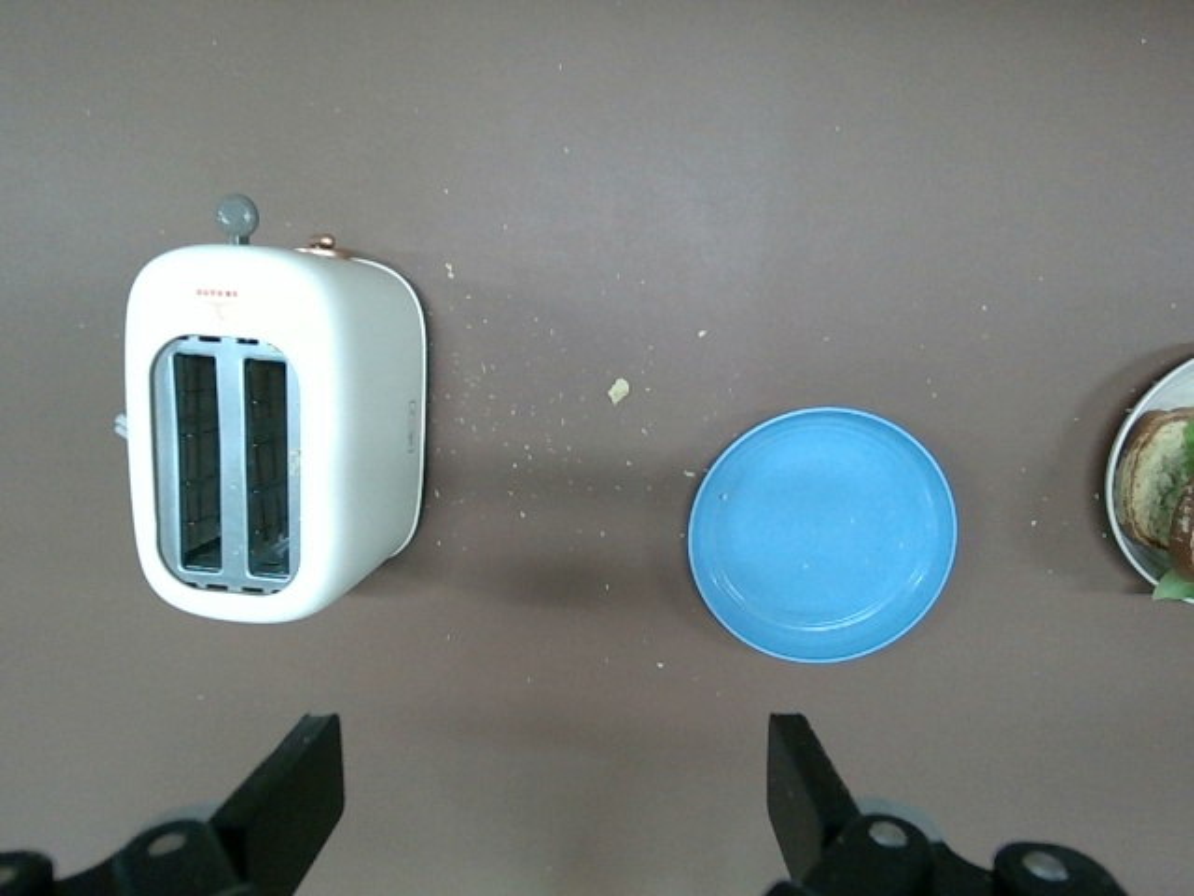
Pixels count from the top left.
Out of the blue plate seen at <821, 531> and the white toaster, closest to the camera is the white toaster.
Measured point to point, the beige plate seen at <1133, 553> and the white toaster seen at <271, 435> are 608 mm apart.
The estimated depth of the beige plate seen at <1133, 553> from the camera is 530 mm.
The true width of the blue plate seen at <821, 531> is 199 mm.
